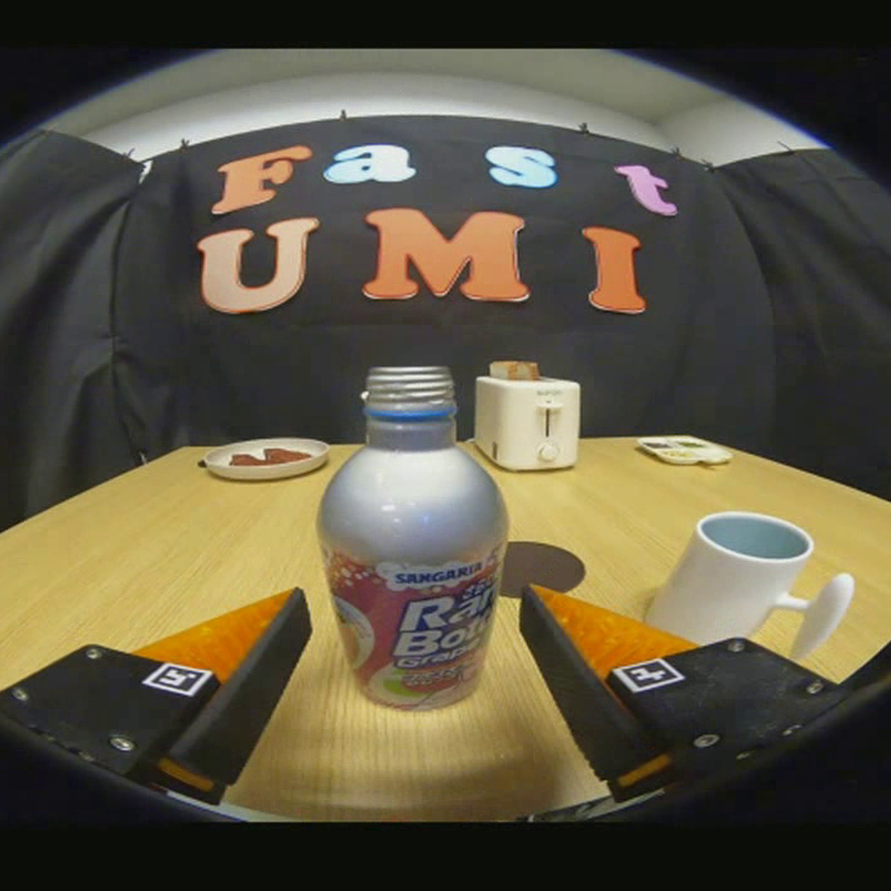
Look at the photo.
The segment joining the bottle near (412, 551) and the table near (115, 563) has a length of 321 millimetres.
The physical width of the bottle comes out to 64 millimetres.
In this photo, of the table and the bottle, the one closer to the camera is the bottle.
